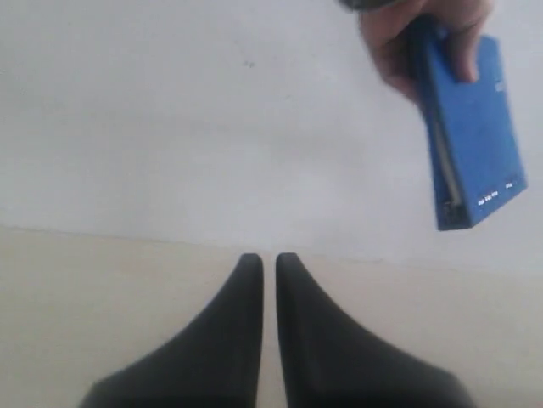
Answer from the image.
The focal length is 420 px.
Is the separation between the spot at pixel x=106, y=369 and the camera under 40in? Yes.
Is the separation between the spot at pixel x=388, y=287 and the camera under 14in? No.
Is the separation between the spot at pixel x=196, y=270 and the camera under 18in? No.
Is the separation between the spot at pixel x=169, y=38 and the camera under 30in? Yes.
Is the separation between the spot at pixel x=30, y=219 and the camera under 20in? No.
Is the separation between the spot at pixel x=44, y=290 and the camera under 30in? Yes.
